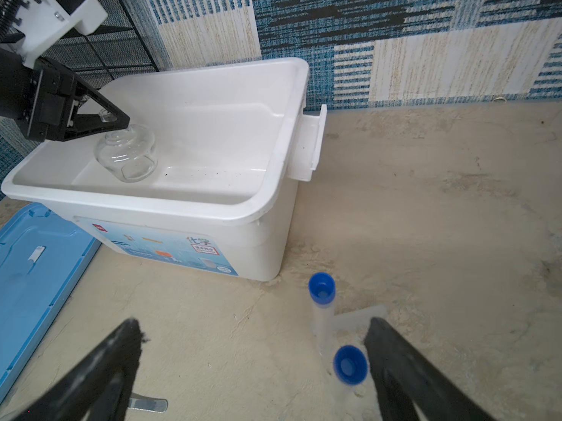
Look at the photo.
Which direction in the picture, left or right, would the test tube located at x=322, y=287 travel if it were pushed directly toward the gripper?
Left
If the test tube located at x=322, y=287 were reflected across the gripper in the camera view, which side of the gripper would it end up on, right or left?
Left
